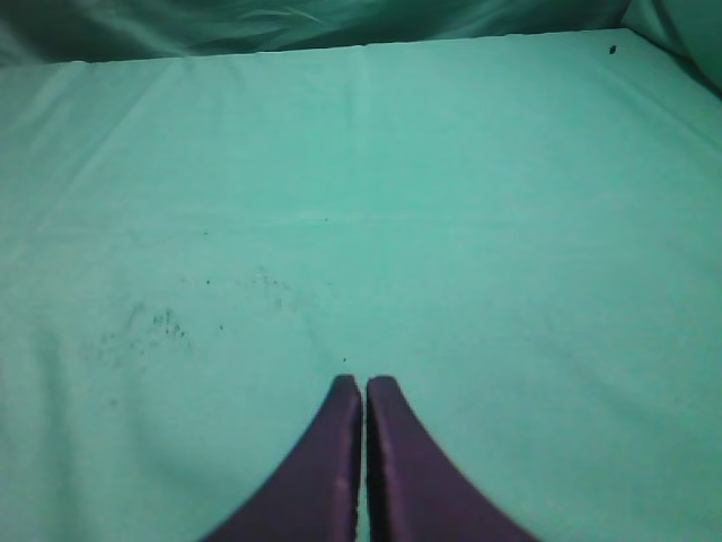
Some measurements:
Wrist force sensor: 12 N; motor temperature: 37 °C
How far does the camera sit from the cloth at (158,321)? 33.3 centimeters
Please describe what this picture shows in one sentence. The picture shows a creased teal-green cloth with scattered dark specks, with two dark, pointed gripper fingers visible at the bottom edge.
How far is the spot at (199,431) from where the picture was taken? 27.2 centimeters
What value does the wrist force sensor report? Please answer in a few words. 12 N
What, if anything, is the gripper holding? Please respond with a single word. Nothing
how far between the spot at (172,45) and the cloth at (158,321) 50.6 centimeters
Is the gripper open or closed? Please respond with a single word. Closed
